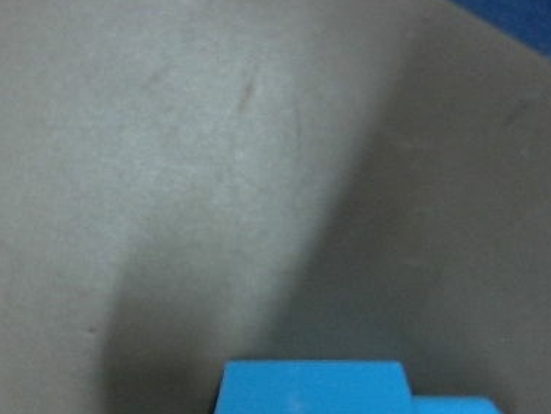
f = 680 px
Give the depth of the point at (384, 408) relative to the camera. A rough figure will do. Write numbers in words.
Answer:
one hundred twenty-three millimetres
What's the camera's distance to the point at (304, 138)? A rough figure will do. Write numbers in words.
Answer:
one hundred thirty-one millimetres
Work out how far the point at (384, 408) is from the point at (323, 269). A rough figure will do. Write numbers in words.
Answer:
thirty-one millimetres
How far does the camera sit from the point at (194, 82)? A rough figure will do. Write numbers in words.
Answer:
one hundred thirty millimetres
